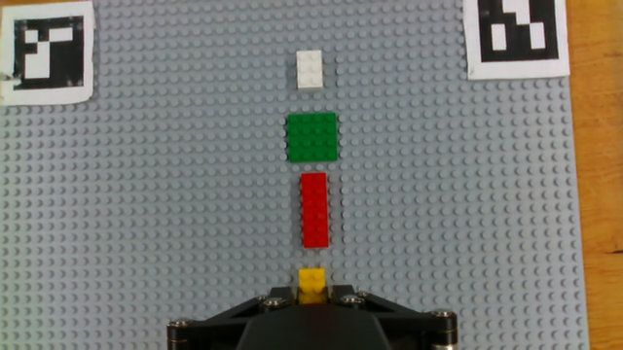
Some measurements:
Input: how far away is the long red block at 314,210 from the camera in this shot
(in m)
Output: About 0.277 m from the camera.
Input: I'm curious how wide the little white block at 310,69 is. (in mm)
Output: I'd say 16 mm.
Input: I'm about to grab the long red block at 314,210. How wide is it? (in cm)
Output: Just about 1.6 cm.
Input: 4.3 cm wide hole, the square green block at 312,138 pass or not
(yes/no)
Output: Yes.
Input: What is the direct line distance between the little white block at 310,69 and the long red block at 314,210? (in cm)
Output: It comes to 9.1 cm.
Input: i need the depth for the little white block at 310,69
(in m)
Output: 0.284 m from the camera.
